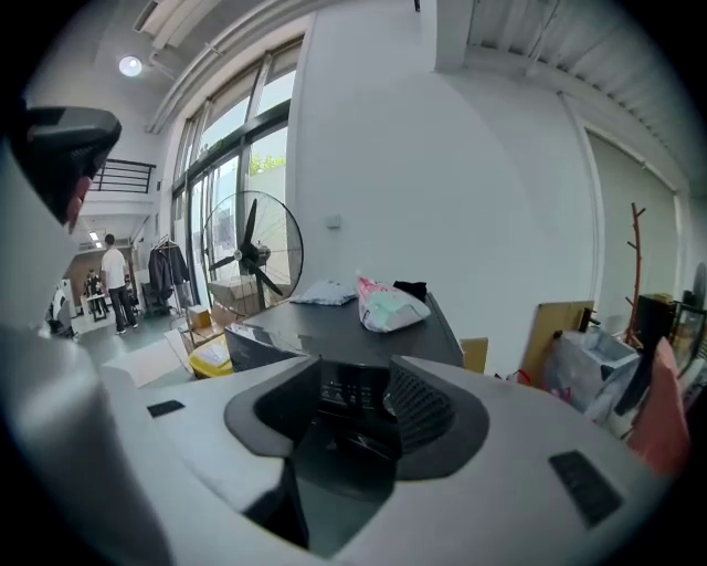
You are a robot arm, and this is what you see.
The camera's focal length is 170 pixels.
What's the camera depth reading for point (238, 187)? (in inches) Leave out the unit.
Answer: 64.7
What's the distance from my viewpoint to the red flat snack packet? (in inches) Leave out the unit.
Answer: not in this picture
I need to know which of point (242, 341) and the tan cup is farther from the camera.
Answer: tan cup not visible
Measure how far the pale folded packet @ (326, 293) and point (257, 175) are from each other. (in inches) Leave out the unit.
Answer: 73.6
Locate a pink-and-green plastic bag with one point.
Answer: (387, 305)
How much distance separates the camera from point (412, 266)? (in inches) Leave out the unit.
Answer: 38.4
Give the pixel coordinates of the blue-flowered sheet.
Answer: not in the image
